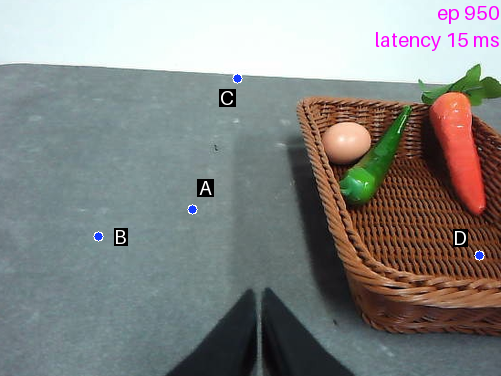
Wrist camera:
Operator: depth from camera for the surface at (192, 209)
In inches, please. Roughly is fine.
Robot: That's 15 inches.
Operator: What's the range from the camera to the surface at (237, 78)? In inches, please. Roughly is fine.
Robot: Its depth is about 29 inches.
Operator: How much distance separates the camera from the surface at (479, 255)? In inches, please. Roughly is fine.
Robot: It's 13 inches away.
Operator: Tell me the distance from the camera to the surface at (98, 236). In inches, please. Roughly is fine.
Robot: The depth is 13 inches.
